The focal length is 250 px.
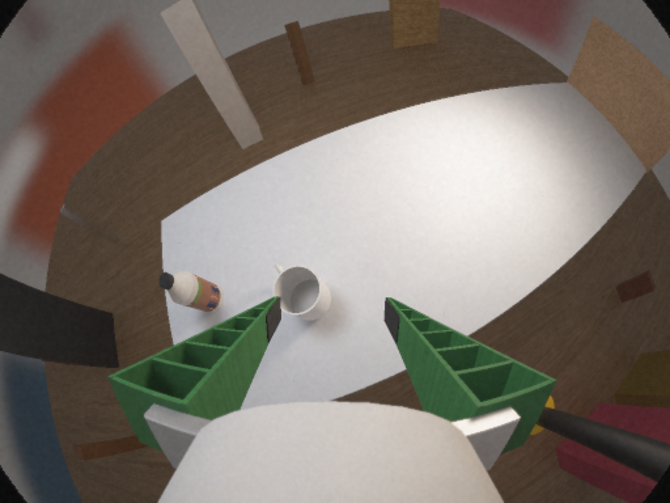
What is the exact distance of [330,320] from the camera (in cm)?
45.7

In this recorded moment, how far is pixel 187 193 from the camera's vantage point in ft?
5.97

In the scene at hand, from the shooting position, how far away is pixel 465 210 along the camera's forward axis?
19.44 inches

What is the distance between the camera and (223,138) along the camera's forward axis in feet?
6.59

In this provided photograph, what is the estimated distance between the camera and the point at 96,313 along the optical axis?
1327 mm

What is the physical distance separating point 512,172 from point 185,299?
2.654ft

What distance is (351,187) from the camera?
0.56 meters

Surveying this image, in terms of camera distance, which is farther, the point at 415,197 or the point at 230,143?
the point at 230,143

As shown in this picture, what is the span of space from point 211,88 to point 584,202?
202.4 centimetres

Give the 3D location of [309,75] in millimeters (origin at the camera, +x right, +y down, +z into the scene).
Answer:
(-257, -1771, 2043)

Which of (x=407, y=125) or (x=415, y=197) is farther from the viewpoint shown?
(x=407, y=125)

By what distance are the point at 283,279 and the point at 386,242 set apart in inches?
8.60

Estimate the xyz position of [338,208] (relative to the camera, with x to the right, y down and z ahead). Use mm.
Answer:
(7, -94, 542)

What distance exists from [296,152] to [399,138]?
28.1 centimetres

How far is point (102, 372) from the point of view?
133.9 centimetres

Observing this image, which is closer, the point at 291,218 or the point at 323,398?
the point at 323,398

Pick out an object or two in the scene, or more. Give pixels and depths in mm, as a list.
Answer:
- bottle [193, 291]: 405 mm
- mug [301, 292]: 481 mm

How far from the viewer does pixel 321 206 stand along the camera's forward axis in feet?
1.81
